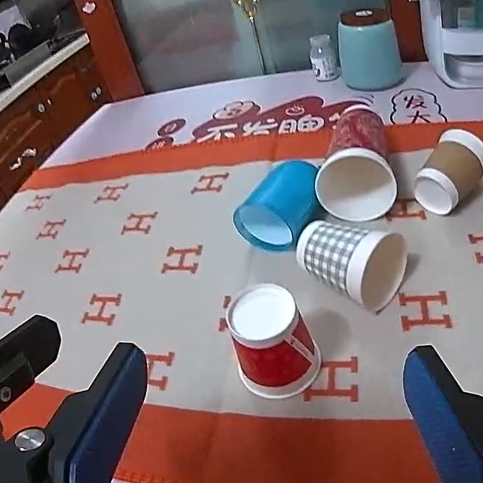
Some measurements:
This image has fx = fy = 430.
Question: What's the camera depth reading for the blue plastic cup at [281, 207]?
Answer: About 46.6 cm.

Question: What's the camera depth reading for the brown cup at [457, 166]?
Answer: About 45.6 cm.

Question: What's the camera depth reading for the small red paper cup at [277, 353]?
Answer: About 32.8 cm.

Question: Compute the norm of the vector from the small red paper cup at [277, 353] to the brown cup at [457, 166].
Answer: About 29.7 cm.

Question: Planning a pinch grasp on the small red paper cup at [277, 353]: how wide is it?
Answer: About 6.1 cm.

